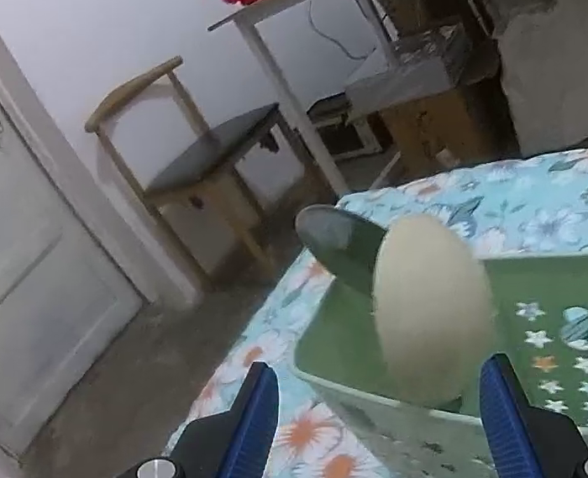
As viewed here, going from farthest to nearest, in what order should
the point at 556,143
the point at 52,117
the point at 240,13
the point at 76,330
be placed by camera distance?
1. the point at 76,330
2. the point at 52,117
3. the point at 556,143
4. the point at 240,13

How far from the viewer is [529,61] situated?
117.9 centimetres

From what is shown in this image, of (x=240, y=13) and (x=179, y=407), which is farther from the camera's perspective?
(x=179, y=407)

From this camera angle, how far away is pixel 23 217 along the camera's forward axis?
1608 millimetres

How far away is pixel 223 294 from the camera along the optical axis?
165.1cm

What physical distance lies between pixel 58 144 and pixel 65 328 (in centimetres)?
63.9

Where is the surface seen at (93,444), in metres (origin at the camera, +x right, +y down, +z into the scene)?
(-0.610, 0.594, 1.366)

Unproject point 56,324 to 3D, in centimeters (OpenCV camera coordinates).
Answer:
(-85.1, 29.4, 168.6)

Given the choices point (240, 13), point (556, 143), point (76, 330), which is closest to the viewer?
point (240, 13)

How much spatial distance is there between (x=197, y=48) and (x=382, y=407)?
180.3 cm

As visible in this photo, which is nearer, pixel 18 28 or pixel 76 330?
pixel 18 28

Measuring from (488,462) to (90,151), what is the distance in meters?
1.57

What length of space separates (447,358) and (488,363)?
25 mm

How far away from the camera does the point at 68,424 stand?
1.53 m

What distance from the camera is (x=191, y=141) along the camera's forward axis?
5.692 ft

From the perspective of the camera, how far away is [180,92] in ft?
5.50

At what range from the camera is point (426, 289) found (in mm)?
131

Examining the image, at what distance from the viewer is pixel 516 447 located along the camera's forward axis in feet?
0.27

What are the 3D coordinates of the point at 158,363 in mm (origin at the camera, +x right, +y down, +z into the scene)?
(-427, 378, 1534)

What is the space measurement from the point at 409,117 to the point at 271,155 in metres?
0.79

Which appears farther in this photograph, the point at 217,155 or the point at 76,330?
the point at 76,330

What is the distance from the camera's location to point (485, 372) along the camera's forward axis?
108 mm

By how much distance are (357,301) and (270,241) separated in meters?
1.55
